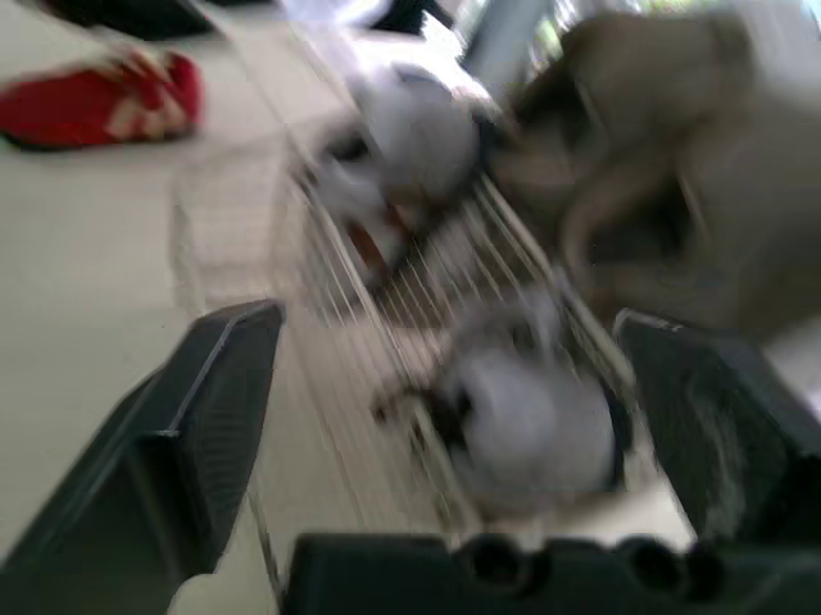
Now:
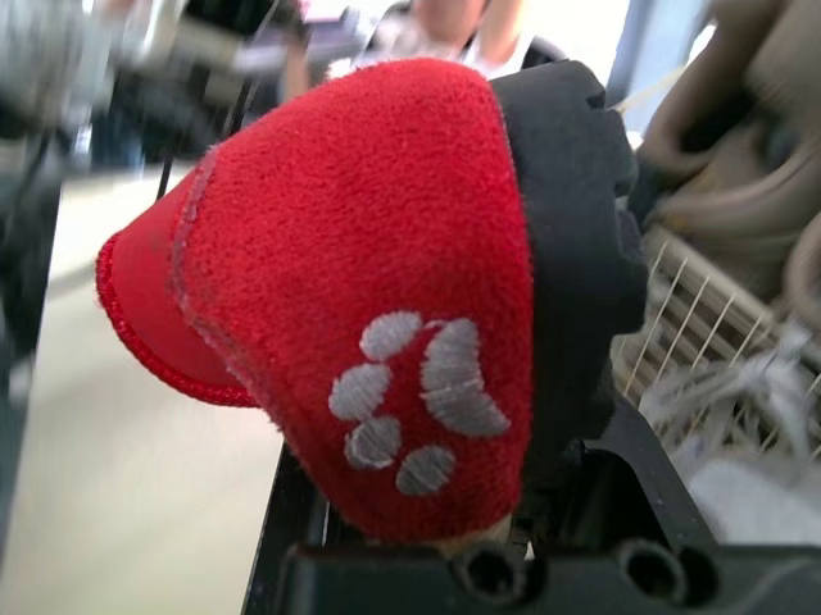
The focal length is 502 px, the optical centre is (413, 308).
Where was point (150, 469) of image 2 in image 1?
out of view
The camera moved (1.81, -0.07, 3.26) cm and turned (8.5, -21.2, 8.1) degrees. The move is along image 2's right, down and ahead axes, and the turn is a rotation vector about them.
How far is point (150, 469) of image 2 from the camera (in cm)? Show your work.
Match in image 1: out of view, so can't triangulate
Depth by eye ~ 31.2 cm
